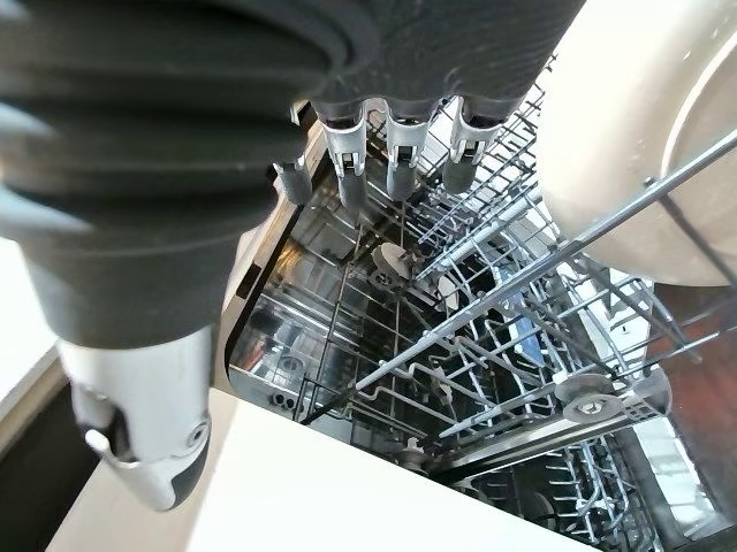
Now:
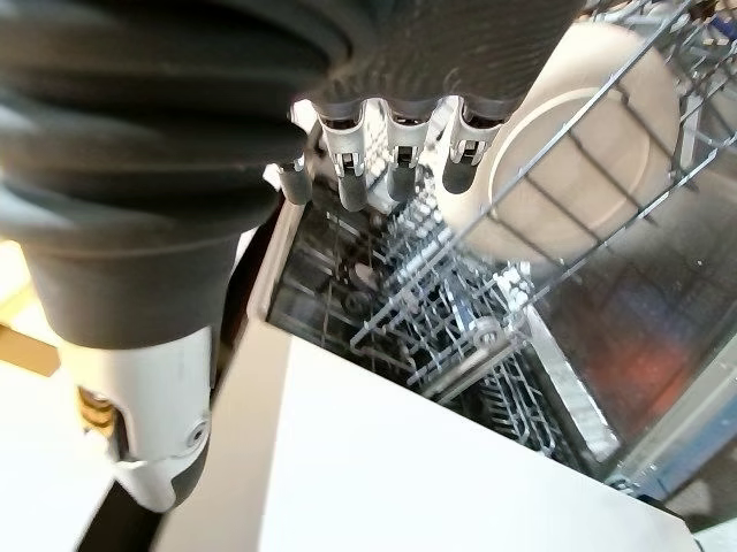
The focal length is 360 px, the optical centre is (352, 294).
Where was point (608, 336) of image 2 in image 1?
[721, 373]
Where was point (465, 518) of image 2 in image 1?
out of view
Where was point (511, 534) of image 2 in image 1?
out of view
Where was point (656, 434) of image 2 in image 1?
out of view
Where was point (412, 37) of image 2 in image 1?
on the gripper
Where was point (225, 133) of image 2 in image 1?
on the gripper
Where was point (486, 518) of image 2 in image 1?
out of view
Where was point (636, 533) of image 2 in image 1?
out of view
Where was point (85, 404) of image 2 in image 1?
on the gripper
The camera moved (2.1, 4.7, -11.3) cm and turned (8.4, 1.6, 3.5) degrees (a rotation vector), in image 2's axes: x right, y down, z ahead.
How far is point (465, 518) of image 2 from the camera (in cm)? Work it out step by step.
Match in image 1: out of view, so can't triangulate
Estimated depth: about 22.9 cm
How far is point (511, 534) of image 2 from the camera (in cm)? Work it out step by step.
Match in image 1: out of view, so can't triangulate
Estimated depth: about 24.1 cm
